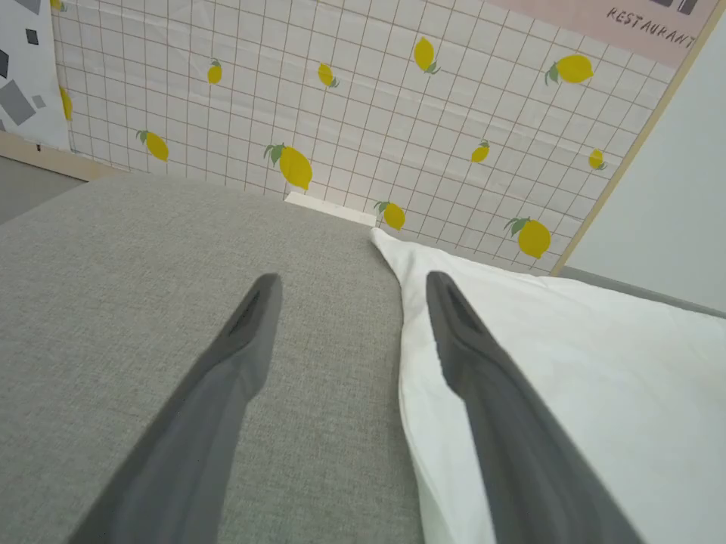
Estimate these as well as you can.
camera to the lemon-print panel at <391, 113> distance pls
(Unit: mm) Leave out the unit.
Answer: 787
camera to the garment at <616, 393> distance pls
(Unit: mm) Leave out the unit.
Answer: 263
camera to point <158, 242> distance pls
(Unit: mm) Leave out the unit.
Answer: 275
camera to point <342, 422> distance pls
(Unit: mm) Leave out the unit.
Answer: 192
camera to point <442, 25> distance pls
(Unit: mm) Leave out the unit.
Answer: 689
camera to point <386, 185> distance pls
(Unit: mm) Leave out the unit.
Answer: 876
